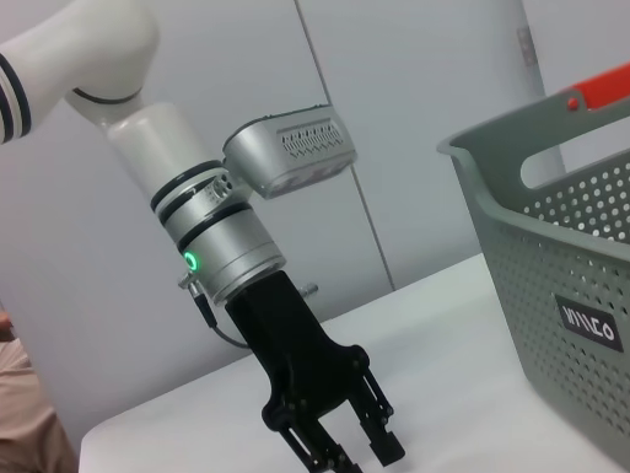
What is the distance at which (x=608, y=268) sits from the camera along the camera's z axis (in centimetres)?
35.7

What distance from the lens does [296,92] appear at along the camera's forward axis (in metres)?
0.829

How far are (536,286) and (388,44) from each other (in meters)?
0.469

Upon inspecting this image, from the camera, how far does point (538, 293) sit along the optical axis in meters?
0.451

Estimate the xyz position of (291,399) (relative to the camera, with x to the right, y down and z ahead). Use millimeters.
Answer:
(-15, 103, 474)

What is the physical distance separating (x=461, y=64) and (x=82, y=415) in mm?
583

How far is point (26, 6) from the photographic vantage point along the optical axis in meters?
0.748

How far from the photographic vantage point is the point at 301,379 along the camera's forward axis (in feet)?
1.571

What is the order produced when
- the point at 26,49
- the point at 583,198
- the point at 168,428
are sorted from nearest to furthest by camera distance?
the point at 26,49, the point at 583,198, the point at 168,428

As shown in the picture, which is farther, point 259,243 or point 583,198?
point 583,198

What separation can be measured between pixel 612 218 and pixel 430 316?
22.9 cm

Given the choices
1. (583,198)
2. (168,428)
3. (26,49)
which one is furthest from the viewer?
(168,428)

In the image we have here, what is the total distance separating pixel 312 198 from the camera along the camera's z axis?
857 mm

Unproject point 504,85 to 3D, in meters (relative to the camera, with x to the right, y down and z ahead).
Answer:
(0.227, -0.181, 0.885)

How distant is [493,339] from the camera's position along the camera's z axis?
2.171ft

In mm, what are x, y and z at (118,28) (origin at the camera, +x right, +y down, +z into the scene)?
(-132, -140, 508)

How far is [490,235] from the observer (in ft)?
1.619

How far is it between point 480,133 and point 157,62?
0.386 m

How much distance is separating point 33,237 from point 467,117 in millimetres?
505

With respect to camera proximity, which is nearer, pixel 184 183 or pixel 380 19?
pixel 184 183

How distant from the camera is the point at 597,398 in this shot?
429mm

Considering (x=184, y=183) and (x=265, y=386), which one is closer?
(x=184, y=183)

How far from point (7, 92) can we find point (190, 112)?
1.115 ft
